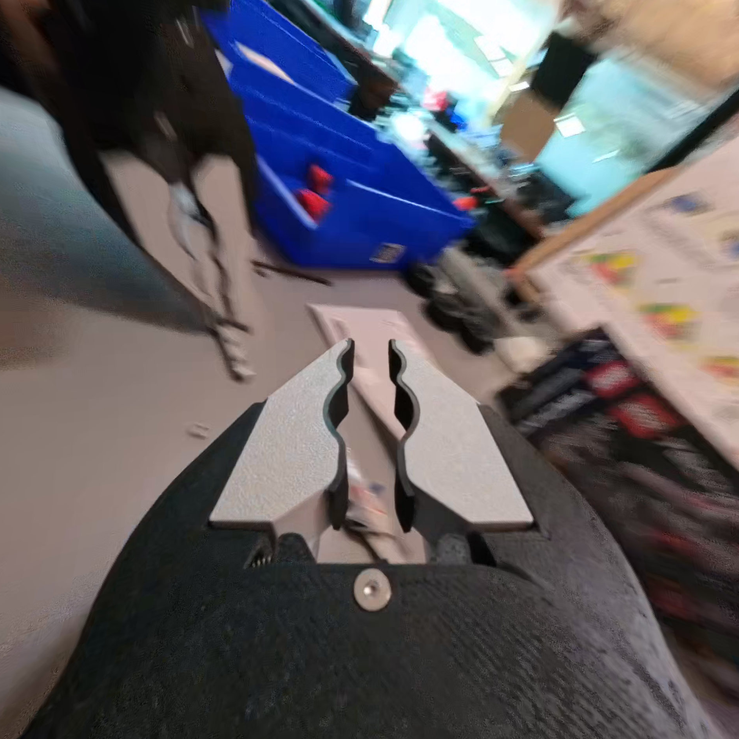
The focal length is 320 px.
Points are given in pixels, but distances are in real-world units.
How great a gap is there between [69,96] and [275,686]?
8.93 inches

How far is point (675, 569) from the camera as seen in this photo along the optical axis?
26.7cm

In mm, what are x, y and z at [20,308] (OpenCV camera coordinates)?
(-189, -33, 173)

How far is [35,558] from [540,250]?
534mm

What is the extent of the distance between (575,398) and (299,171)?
1.514 ft

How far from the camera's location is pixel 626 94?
4.383 meters

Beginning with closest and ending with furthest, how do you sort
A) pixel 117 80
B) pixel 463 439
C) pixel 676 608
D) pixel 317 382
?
pixel 463 439 → pixel 317 382 → pixel 117 80 → pixel 676 608

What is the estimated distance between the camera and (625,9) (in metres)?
4.135

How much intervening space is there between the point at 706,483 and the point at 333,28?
351.6cm

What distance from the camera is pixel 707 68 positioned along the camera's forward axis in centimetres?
394.9

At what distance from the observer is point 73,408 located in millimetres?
159

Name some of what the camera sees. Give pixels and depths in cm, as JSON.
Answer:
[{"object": "beam", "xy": [234, 351], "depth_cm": 22.9}, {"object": "poster board", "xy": [646, 319], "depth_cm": 36.5}]

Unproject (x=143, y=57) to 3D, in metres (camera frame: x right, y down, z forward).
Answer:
(-0.106, -0.147, 0.149)

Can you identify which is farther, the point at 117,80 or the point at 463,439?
the point at 117,80

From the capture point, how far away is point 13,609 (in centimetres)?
11.5

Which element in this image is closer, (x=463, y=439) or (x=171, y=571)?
(x=171, y=571)

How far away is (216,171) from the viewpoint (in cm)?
18.5

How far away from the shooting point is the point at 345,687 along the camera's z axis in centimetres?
4.0
